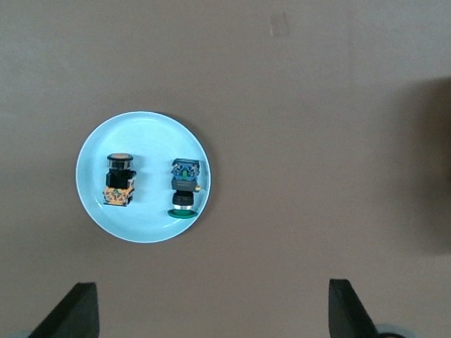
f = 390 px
Compute the distance along the gripper's forward axis from the finger tips to the light blue plate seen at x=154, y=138.
[A] 23 centimeters
[B] 38 centimeters
=> B
Q: in the tool frame, how should the end effector translate to align with the light blue plate?
[A] right 11 centimeters, down 3 centimeters
[B] left 11 centimeters, down 3 centimeters
[C] right 11 centimeters, up 3 centimeters
[D] left 11 centimeters, up 3 centimeters
=> D
